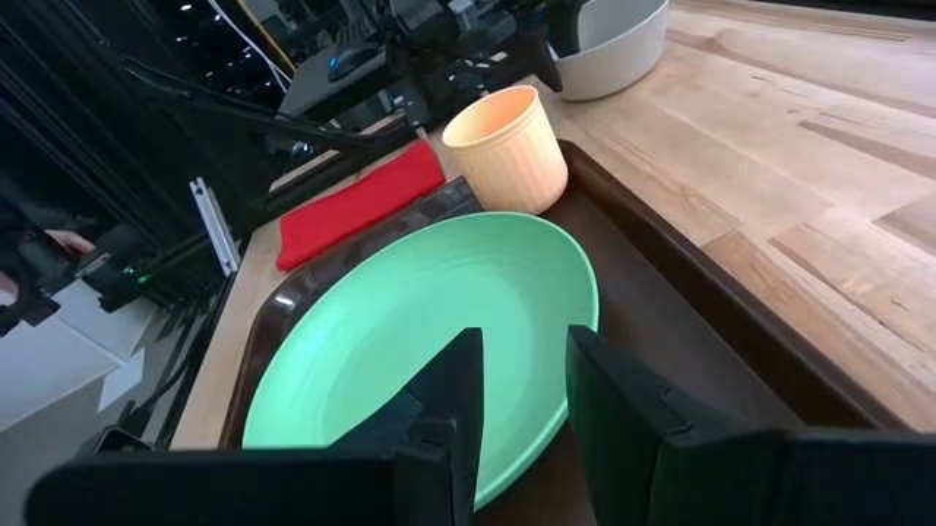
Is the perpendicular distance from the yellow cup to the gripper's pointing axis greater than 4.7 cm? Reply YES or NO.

NO

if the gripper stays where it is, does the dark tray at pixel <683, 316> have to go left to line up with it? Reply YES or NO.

YES

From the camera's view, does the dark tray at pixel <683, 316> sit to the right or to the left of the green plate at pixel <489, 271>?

right

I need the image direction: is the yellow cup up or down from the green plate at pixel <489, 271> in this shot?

up

